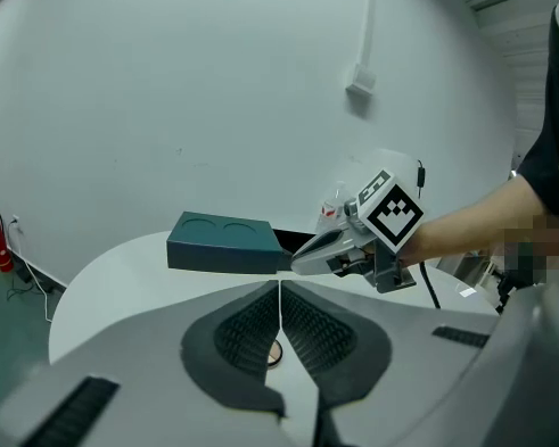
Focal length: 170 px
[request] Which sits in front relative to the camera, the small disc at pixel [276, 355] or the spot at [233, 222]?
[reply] the small disc at pixel [276, 355]
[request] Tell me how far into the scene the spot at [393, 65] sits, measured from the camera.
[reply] about 41.2 centimetres
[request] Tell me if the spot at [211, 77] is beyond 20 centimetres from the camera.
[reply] yes
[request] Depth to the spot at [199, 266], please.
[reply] about 34.7 centimetres
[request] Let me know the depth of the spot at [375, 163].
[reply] about 45.0 centimetres
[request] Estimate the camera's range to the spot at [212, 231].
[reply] about 38.2 centimetres
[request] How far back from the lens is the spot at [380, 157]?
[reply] about 43.4 centimetres
